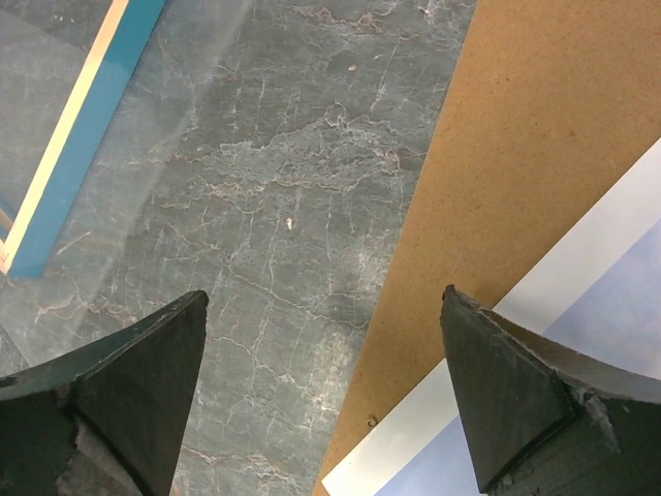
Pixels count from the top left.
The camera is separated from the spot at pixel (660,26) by 14 centimeters.
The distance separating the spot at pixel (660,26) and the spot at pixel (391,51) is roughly 9 centimeters.
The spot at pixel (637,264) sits 14 centimeters from the camera.
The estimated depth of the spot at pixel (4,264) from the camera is 27 centimeters.
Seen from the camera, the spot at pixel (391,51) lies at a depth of 19 centimeters.
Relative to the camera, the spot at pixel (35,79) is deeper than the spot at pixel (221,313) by 10 centimeters.
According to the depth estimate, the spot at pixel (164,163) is 24 centimeters from the camera.
